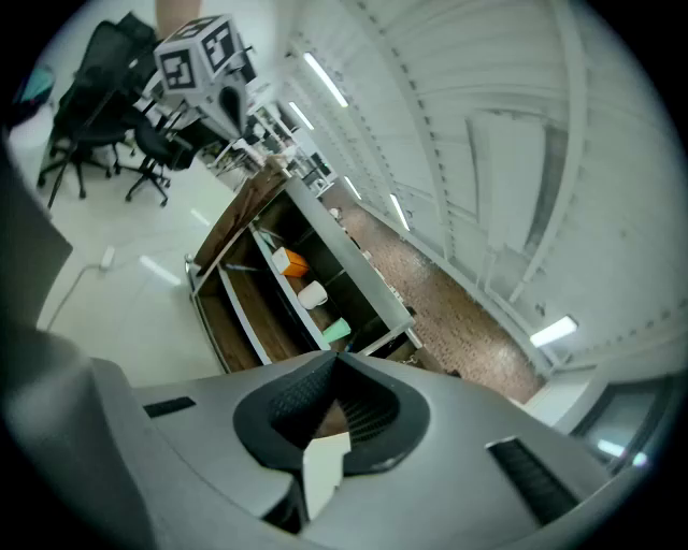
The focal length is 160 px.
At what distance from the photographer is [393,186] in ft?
11.845

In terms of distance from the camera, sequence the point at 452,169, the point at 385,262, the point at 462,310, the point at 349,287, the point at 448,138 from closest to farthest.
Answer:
the point at 349,287, the point at 448,138, the point at 452,169, the point at 462,310, the point at 385,262

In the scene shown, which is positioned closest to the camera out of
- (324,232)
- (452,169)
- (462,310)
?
(324,232)

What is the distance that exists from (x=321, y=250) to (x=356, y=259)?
0.549 metres

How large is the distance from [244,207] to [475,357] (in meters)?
4.020

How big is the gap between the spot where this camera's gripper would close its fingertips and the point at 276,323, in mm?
840

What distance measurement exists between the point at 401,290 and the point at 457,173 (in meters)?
2.800

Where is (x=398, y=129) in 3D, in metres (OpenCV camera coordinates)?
(0.910, -2.325, 2.014)

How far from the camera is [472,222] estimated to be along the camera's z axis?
2.141m

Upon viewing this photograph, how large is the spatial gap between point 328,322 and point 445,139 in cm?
247.1

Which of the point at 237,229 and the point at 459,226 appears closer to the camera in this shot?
the point at 237,229

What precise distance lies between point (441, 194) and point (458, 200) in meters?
0.310

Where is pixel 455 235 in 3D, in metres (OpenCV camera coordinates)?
(2.310, -0.780, 2.863)

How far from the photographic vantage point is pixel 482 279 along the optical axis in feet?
8.352

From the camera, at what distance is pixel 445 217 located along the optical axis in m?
2.653

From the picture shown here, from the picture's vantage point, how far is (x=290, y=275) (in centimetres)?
68.8

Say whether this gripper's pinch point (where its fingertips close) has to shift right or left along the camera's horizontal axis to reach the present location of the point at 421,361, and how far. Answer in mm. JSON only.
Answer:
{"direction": "right", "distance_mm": 268}

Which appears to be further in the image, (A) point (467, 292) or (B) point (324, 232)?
(A) point (467, 292)

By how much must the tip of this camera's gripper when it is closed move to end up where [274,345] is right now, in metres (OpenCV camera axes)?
(-0.321, 0.298, 0.622)

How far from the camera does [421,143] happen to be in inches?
66.62

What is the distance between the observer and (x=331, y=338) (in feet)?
1.909

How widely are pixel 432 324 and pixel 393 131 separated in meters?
3.808

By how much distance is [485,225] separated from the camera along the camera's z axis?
166.6 cm

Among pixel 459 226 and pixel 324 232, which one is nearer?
pixel 324 232

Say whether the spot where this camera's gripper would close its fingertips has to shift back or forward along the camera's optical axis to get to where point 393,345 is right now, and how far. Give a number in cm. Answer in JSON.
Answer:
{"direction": "forward", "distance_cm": 41.8}

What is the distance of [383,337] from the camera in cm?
49.1

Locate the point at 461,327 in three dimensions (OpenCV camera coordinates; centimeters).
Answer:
(248.0, 109.6, 281.9)
